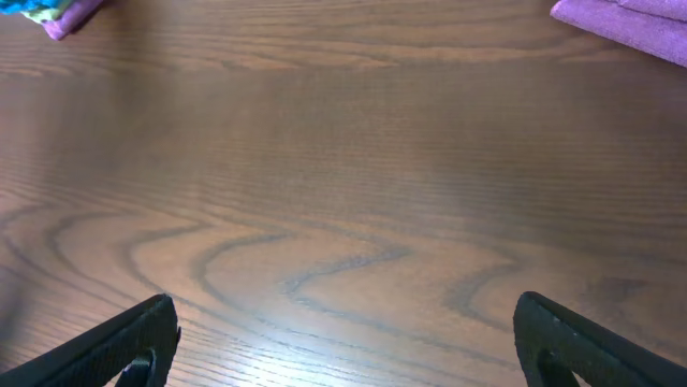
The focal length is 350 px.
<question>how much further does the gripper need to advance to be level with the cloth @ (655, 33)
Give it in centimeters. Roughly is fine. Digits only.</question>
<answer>22</answer>
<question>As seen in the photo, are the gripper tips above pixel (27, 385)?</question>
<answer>Yep</answer>
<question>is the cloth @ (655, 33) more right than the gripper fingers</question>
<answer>Yep</answer>
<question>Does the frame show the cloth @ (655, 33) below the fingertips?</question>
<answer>Nope</answer>
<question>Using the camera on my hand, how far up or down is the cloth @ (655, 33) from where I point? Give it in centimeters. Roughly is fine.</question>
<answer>up by 7</answer>
